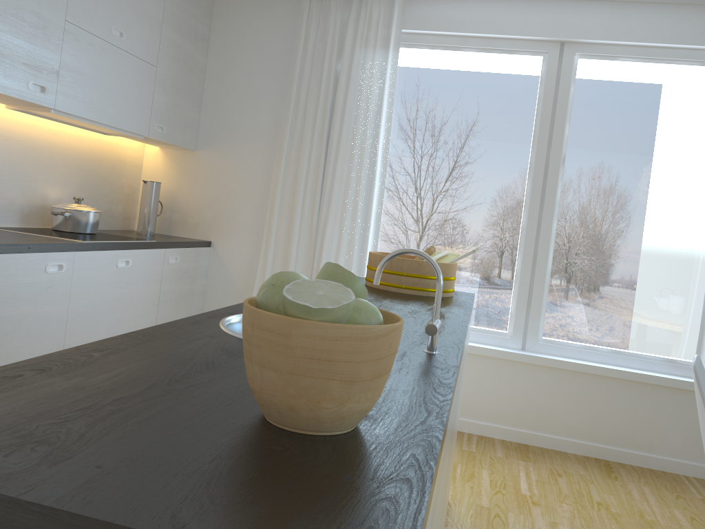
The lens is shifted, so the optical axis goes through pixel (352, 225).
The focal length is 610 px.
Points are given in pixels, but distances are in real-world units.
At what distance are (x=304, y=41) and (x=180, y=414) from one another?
140 inches

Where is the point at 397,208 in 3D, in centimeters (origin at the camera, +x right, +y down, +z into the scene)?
(29, -12, 398)

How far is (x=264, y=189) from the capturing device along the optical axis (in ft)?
13.4

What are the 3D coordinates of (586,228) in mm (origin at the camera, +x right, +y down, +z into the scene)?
(1430, 14, 3729)

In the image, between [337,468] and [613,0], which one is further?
[613,0]

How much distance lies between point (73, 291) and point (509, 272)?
2.49 meters

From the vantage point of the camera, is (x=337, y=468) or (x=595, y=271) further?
(x=595, y=271)

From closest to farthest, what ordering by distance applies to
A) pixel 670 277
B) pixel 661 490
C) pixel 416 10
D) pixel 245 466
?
1. pixel 245 466
2. pixel 661 490
3. pixel 670 277
4. pixel 416 10

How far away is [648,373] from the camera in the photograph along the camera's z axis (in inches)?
139

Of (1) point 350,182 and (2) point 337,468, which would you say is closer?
(2) point 337,468

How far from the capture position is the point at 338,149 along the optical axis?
388 cm

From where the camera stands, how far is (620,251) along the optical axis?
12.1ft

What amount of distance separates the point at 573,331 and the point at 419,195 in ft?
4.16

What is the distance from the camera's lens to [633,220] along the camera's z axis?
3672 millimetres

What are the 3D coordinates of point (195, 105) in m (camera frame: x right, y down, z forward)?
(-1.06, -0.82, 4.12)

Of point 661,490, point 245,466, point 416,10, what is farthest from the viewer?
point 416,10

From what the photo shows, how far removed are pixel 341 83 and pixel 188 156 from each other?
1188mm

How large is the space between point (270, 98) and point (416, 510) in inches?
148

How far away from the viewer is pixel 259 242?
4.09 metres

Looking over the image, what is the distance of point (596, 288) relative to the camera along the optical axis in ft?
12.2

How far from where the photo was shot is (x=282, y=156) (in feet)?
13.1

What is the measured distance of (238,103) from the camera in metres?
4.14

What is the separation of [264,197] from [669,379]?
270cm
